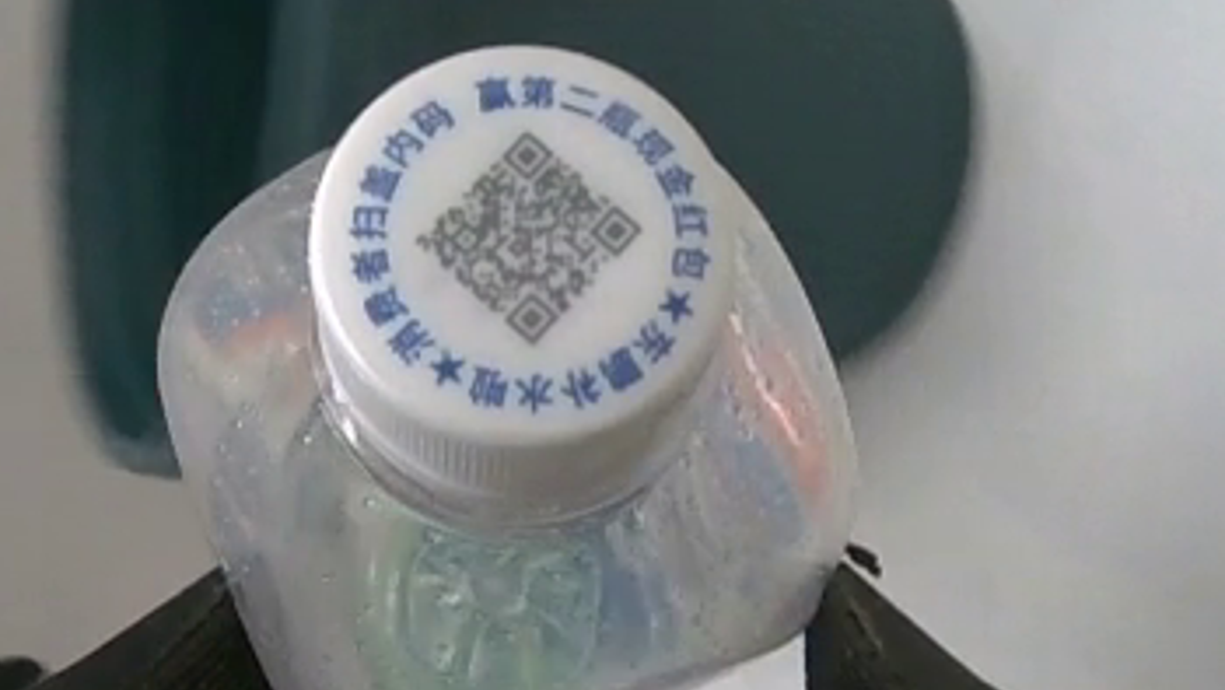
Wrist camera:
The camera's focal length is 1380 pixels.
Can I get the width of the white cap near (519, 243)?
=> 29 mm.
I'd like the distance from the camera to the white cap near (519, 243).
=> 94 mm.
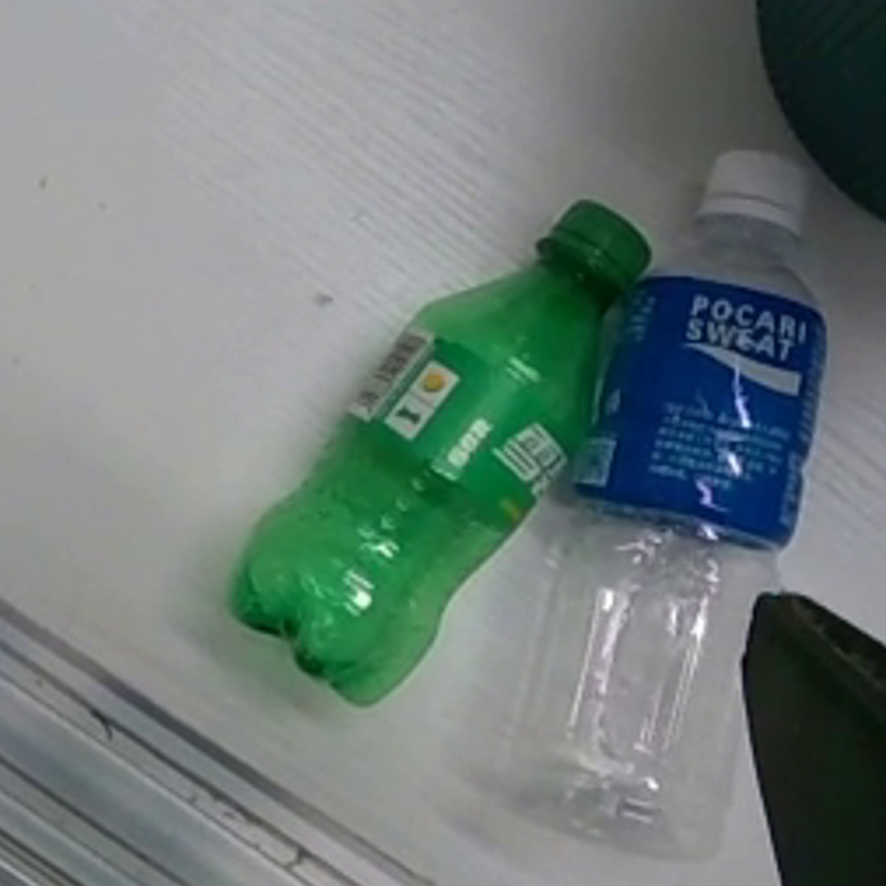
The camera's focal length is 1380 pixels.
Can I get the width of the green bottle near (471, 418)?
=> 57 mm.
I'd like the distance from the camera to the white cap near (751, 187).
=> 410 mm.
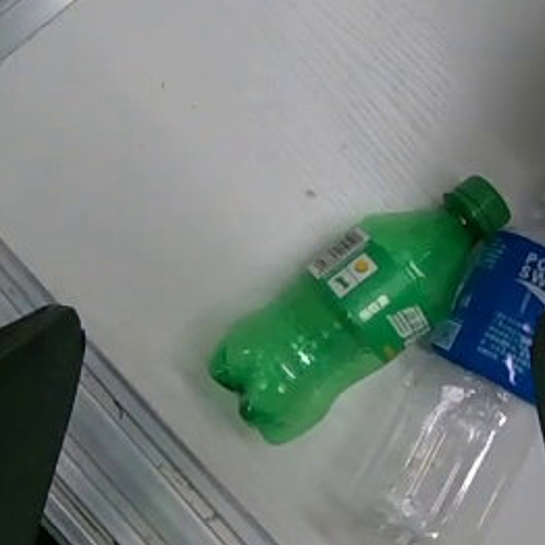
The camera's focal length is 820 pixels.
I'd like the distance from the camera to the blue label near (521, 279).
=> 379 mm.
